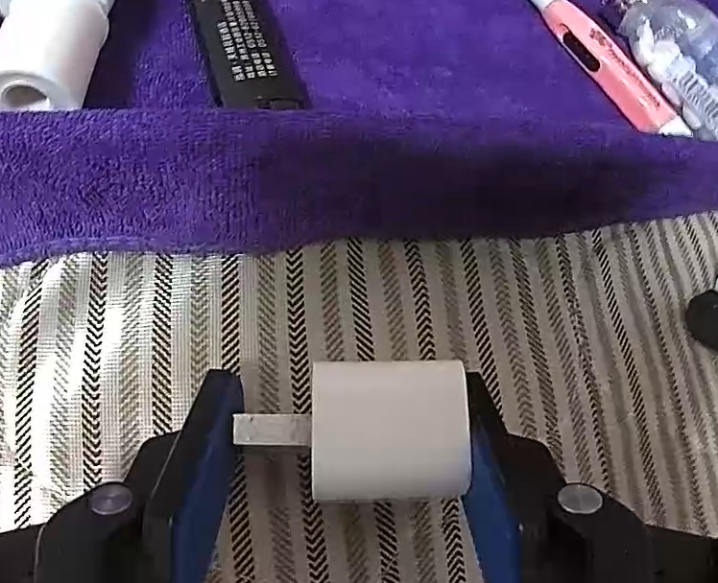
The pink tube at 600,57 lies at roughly 189 mm from the camera.
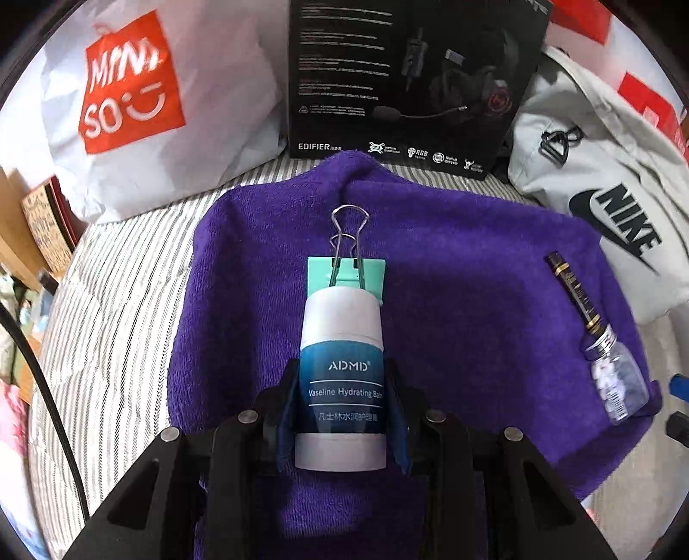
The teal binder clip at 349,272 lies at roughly 137 mm from the camera.
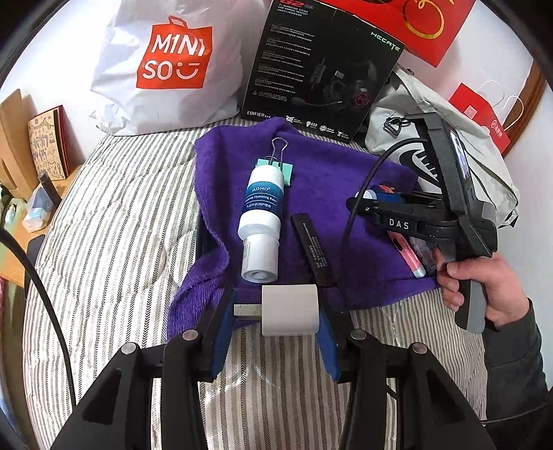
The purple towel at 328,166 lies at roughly 284 mm from the camera.
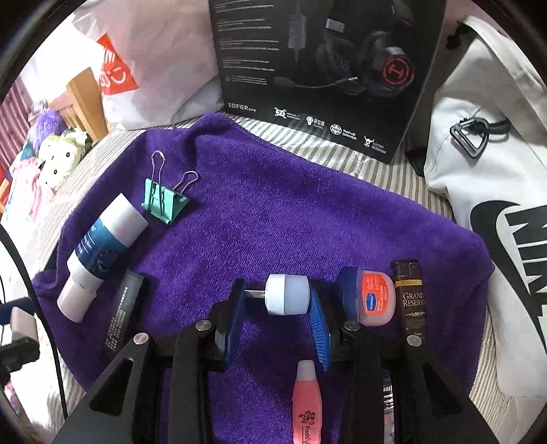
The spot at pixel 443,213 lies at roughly 158 mm from the camera.
